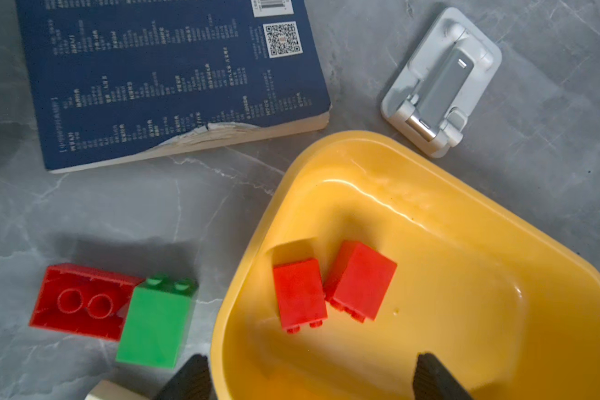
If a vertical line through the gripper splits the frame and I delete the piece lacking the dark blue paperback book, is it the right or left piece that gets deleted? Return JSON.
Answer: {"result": "right"}
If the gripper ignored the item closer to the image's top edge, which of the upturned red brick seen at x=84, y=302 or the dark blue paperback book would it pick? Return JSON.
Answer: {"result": "the upturned red brick"}
